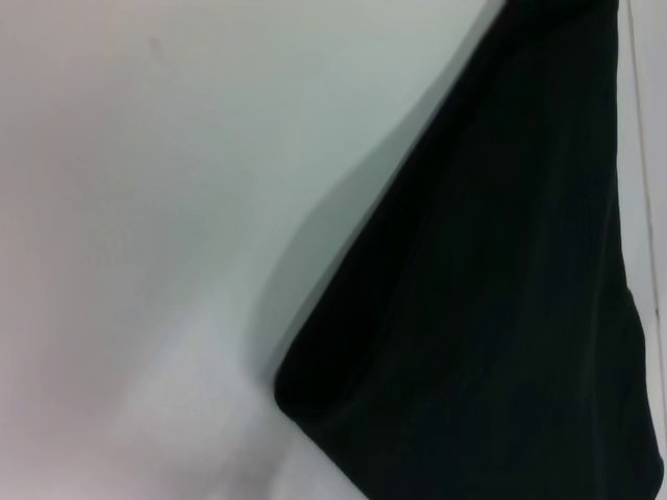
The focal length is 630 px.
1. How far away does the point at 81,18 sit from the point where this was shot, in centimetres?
about 11.6 cm
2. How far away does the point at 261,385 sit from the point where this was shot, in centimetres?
about 17.2 cm
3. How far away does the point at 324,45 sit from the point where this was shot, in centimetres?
about 16.8 cm
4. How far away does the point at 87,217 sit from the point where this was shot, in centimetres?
about 12.4 cm
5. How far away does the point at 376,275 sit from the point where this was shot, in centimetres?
about 19.5 cm
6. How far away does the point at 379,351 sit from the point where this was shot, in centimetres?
about 19.1 cm
